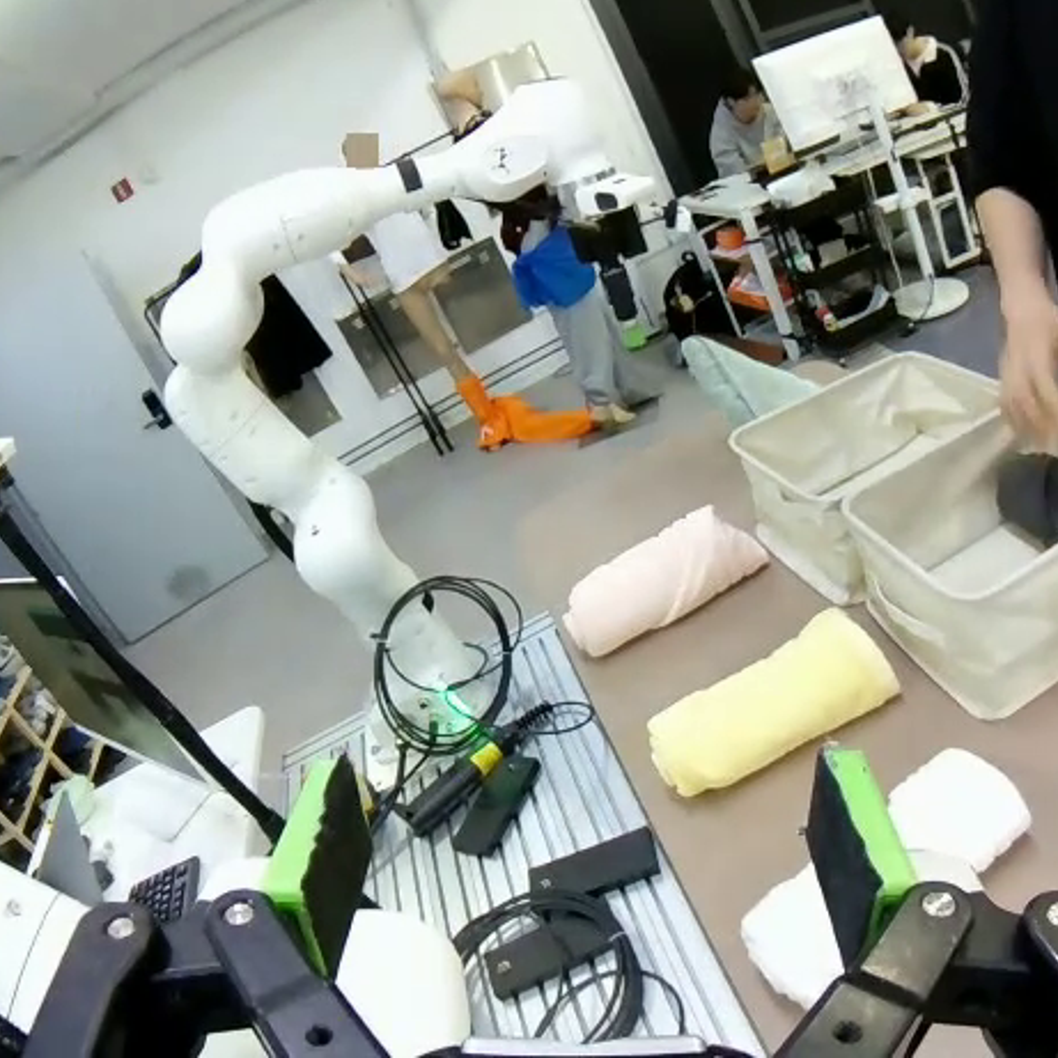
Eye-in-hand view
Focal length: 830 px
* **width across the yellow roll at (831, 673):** 84 mm
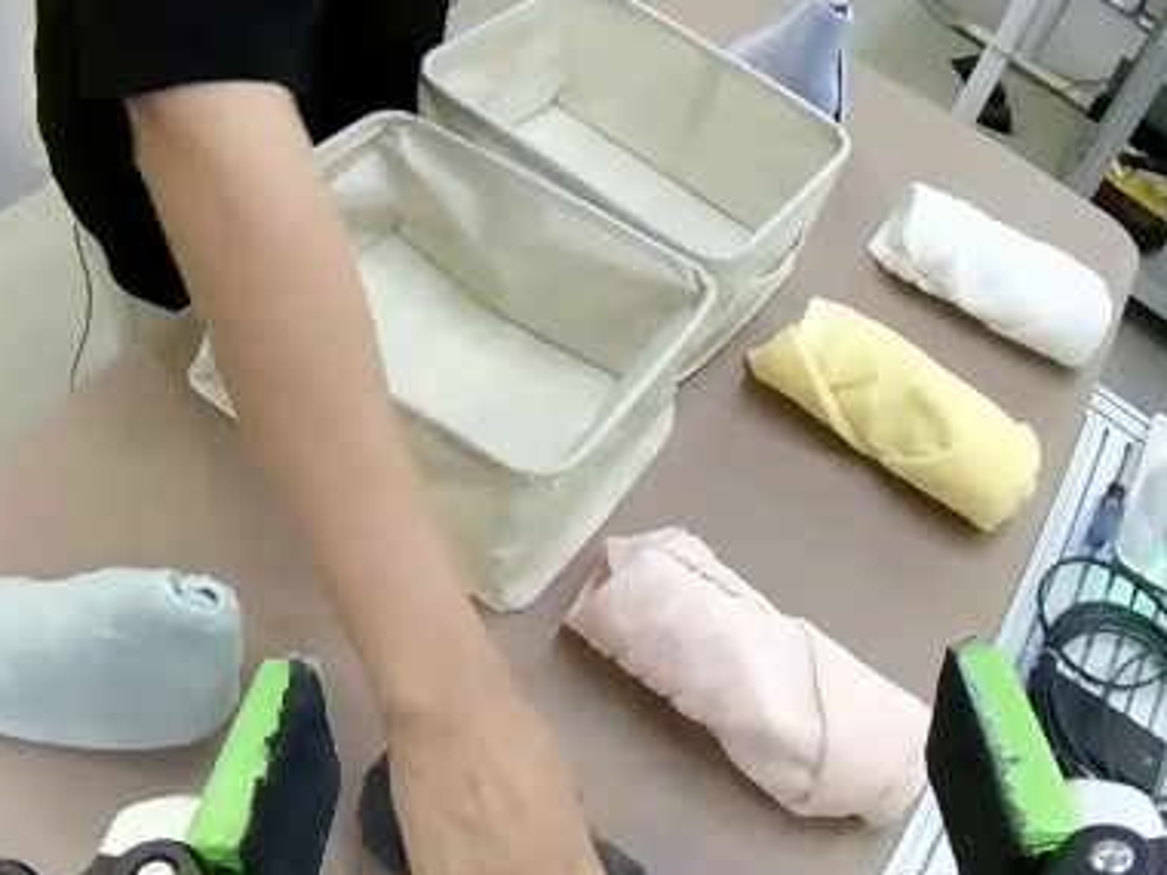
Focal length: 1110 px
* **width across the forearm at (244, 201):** 67 mm
